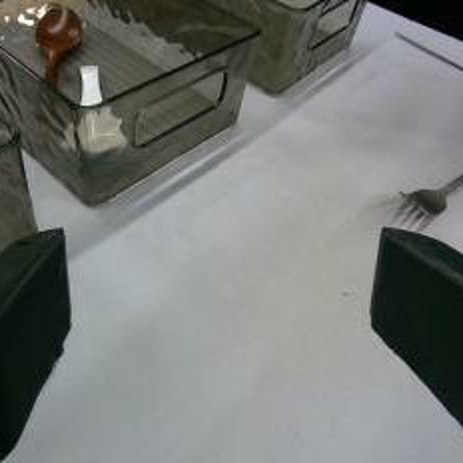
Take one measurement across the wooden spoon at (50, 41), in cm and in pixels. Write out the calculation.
Actual size: about 3.1 cm
Edge pixels: (37, 33), (68, 51)
Size in pixels = sqrt((68 - 37)^2 + (51 - 33)^2) = 36 px
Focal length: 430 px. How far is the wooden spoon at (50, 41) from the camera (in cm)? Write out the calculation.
Depth = focal length * actual size / size in pixels = 430 * 3.1 / 36 = 37.0 cm
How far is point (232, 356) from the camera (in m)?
0.22
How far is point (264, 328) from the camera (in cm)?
23.6
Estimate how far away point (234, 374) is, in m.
0.22
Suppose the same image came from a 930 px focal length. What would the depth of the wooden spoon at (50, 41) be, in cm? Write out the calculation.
Depth = focal length * actual size / size in pixels = 930 * 3.1 / 36 = 80.1 cm
